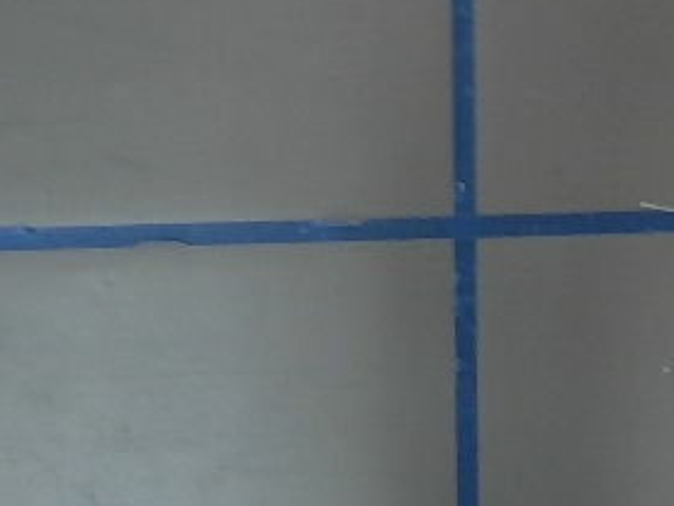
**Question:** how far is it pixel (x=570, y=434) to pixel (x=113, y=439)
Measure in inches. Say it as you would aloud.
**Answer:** eight inches

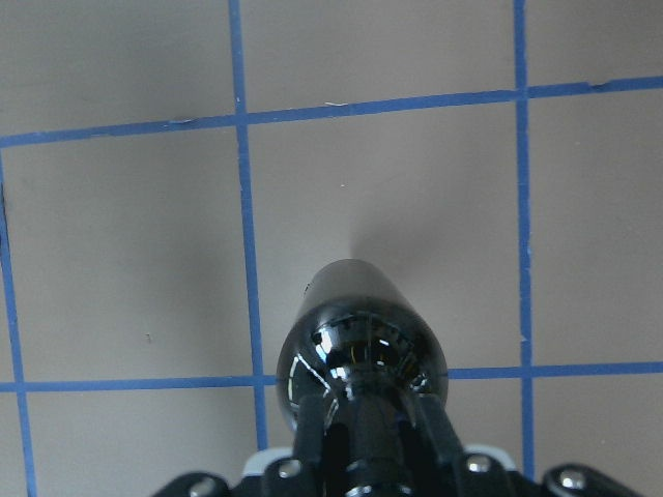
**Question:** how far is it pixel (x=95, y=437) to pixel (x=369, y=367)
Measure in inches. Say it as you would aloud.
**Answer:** sixteen inches

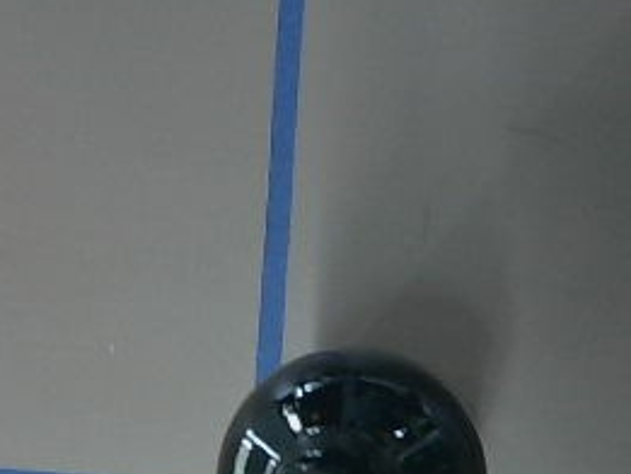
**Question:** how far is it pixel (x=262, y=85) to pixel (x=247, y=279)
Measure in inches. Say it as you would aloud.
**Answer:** three inches

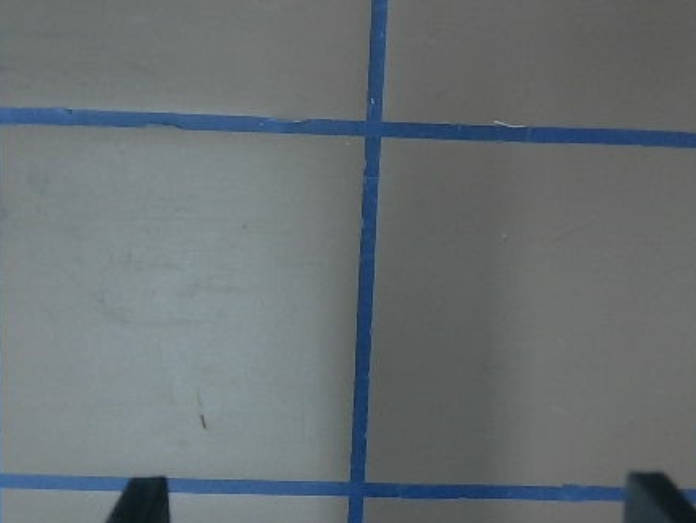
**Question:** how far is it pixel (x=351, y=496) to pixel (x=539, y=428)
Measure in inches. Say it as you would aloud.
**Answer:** five inches

